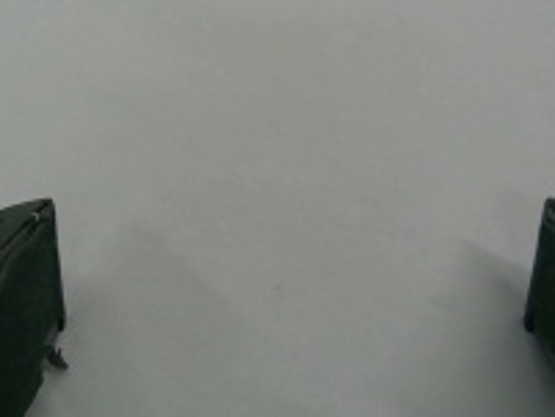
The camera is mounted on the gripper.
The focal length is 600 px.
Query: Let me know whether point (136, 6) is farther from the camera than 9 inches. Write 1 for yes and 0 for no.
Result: 0
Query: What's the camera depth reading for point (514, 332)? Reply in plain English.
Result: Point (514, 332) sits about 4.1 inches away.
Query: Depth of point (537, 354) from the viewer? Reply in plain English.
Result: About 4.1 inches.
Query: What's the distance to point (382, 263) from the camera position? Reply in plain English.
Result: It's about 4.3 inches away.
